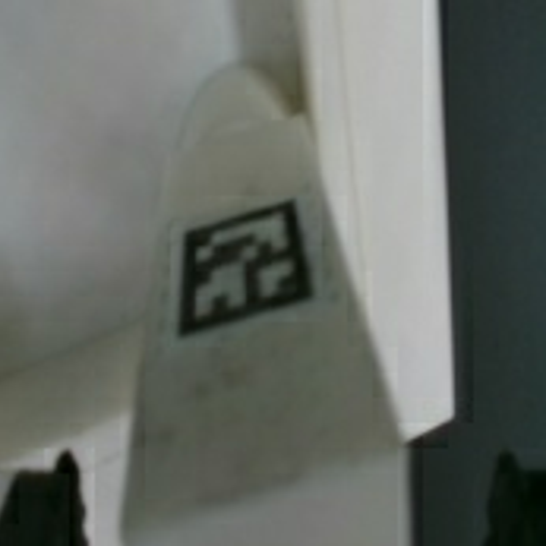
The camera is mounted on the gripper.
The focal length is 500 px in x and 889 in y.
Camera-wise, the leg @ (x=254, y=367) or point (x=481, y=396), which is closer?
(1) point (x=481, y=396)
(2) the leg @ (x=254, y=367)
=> (2) the leg @ (x=254, y=367)
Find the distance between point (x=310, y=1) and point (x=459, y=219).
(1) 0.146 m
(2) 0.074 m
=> (2) 0.074 m
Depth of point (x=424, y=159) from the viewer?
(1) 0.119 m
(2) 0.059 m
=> (1) 0.119 m
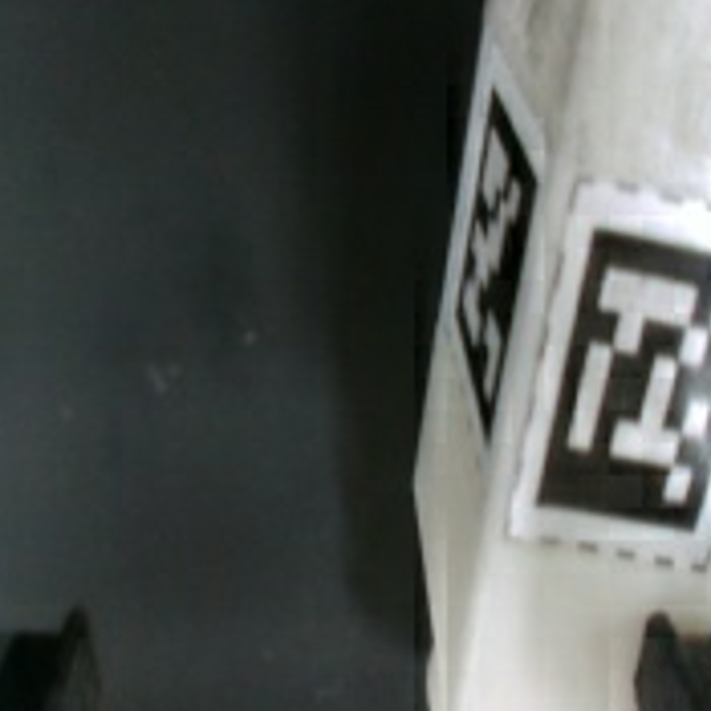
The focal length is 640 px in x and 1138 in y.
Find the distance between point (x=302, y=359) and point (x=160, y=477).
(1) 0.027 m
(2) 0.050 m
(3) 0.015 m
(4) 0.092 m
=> (1) 0.027 m
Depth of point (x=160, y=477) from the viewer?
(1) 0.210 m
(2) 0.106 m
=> (2) 0.106 m
